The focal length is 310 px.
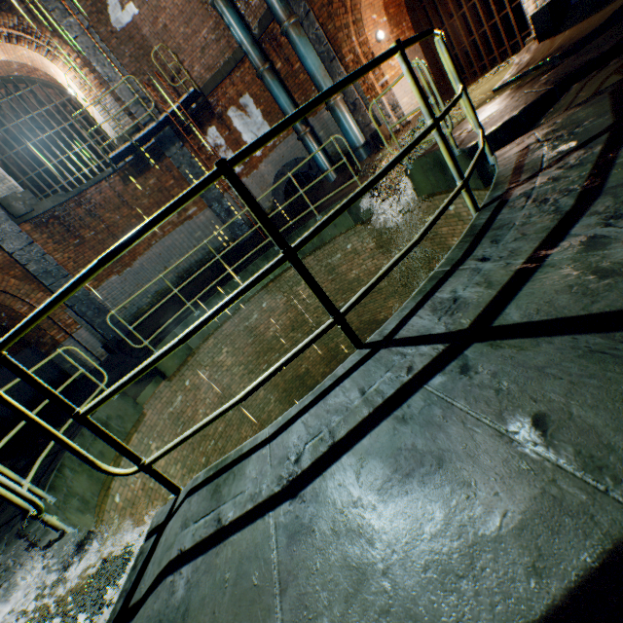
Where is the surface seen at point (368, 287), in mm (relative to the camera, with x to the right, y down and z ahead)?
(335, -140, 1831)

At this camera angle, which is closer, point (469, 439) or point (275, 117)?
point (469, 439)

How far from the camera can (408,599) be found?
0.79 m

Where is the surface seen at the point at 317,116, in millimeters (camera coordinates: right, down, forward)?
(199, -6153, 9820)

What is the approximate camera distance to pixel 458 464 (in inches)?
38.4

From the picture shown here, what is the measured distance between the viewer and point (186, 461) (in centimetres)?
699

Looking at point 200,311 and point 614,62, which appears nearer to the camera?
point 614,62

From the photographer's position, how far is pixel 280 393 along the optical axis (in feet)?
32.0

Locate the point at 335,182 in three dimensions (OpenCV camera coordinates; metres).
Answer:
(0.78, -4.20, 10.15)

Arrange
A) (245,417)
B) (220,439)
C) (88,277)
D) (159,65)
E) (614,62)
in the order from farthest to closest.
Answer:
1. (159,65)
2. (245,417)
3. (220,439)
4. (614,62)
5. (88,277)

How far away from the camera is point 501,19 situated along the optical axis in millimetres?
8312

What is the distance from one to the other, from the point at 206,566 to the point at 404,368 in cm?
118

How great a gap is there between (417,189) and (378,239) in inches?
85.1

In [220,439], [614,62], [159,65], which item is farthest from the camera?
[159,65]

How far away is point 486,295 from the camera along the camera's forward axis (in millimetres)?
1521

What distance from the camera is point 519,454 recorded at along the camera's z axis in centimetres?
89

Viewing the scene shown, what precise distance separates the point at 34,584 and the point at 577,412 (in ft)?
11.2

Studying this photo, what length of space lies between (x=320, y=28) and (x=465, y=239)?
9468mm

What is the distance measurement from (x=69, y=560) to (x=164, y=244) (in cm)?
1026

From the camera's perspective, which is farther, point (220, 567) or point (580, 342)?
point (220, 567)

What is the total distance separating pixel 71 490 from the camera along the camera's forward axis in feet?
13.2

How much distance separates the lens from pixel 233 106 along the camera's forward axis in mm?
10180

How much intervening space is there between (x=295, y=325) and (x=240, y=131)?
6805mm
